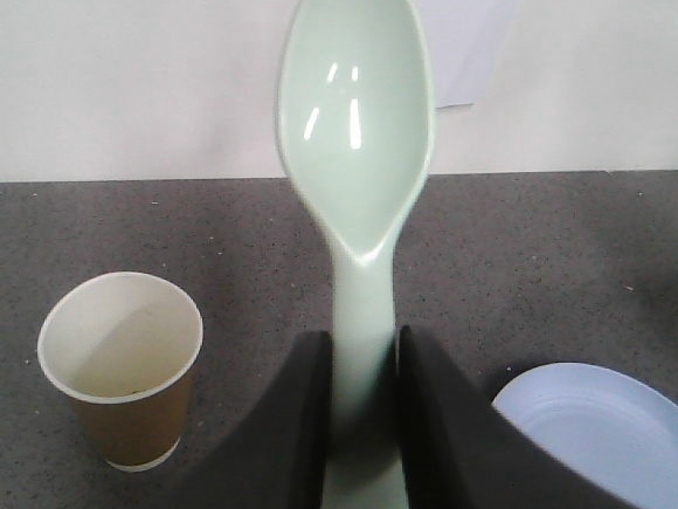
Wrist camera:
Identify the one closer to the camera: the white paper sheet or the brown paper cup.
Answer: The brown paper cup
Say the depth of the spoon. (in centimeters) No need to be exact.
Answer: 14cm
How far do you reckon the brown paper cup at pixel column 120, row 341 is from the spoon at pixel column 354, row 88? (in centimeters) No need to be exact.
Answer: 33cm
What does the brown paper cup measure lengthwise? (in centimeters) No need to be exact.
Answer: 12cm
